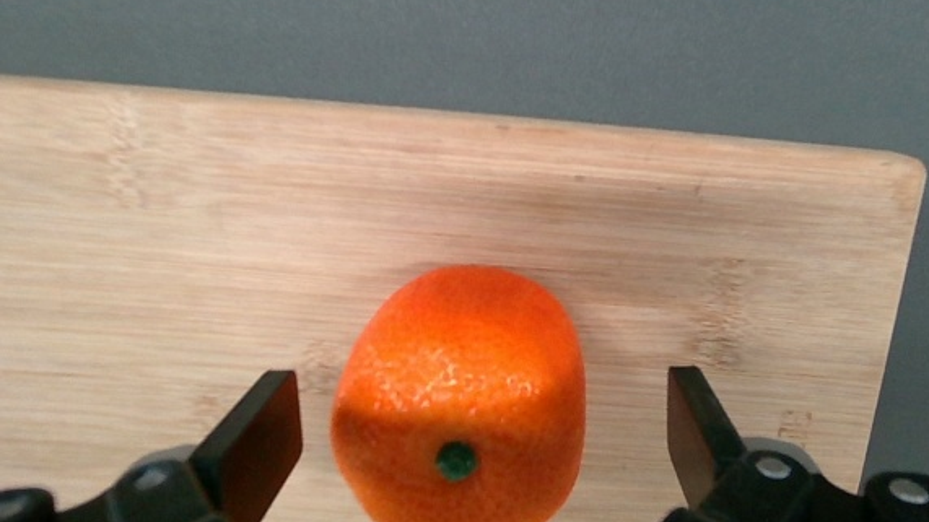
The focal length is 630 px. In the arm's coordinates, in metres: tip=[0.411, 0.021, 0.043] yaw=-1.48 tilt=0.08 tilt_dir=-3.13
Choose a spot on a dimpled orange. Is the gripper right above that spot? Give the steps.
Dimpled orange: at (461, 423)
Going straight down, the gripper lands at: (486, 409)
Gap right in the picture ≈ -0.004 m
Gap up in the picture ≈ 0.009 m, after correcting for the viewing angle (in raw pixels, the point is below the landing spot)
Picture right, in the arm's axes = (cos(yaw), sin(yaw)) = (cos(-1.48), sin(-1.48)) = (0.091, -0.996)
Picture up, in the arm's axes = (-sin(yaw), cos(yaw)) = (0.996, 0.091)
Move = gap right × picture right + gap up × picture up = -0.004 × (0.091, -0.996) + 0.009 × (0.996, 0.091) = (0.009, 0.005) m
New position = tip + move = (0.411, 0.021) + (0.009, 0.005) = (0.420, 0.026) m
Distance to move = √(0.009² + 0.005²) = 0.010 m
Lined up (within 0.02 m)? 0.010 < 0.02, so yes
